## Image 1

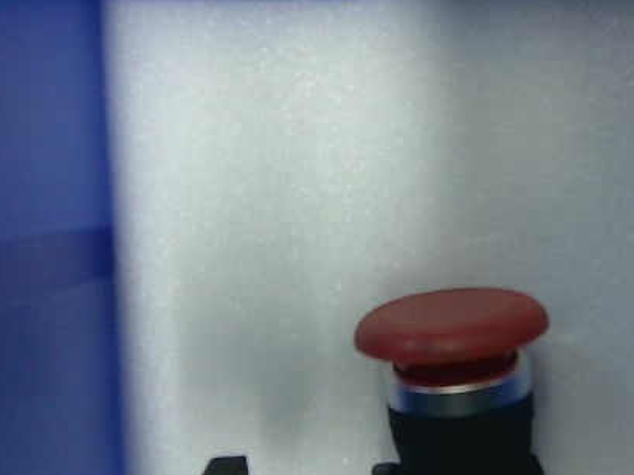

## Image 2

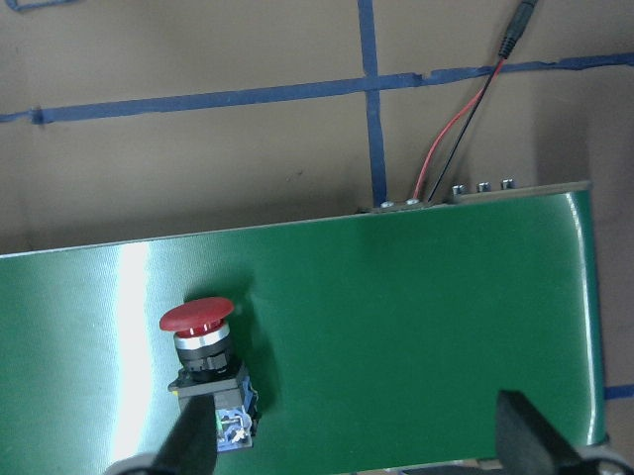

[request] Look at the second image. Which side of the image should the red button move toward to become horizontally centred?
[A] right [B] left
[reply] [A]
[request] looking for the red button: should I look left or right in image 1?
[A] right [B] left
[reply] [A]
